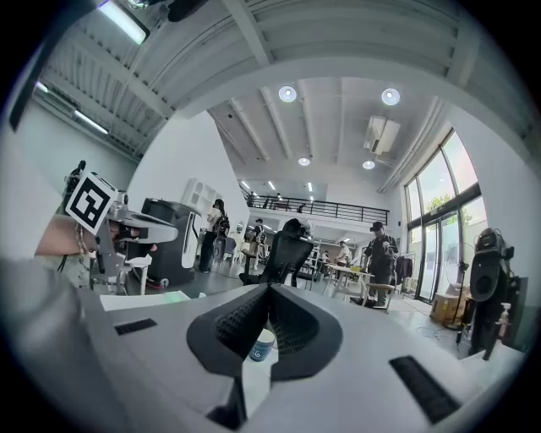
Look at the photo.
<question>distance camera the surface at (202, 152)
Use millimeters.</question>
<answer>approximately 2794 millimeters</answer>
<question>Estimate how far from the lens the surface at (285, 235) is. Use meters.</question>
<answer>approximately 1.117 meters</answer>
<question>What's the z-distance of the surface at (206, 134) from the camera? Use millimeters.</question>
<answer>approximately 2763 millimeters</answer>
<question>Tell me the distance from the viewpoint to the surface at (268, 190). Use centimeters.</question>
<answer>approximately 804.0 centimeters</answer>
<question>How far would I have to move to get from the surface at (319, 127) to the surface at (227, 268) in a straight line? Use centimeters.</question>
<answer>approximately 665.0 centimeters</answer>
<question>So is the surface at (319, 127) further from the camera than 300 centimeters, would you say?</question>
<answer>yep</answer>
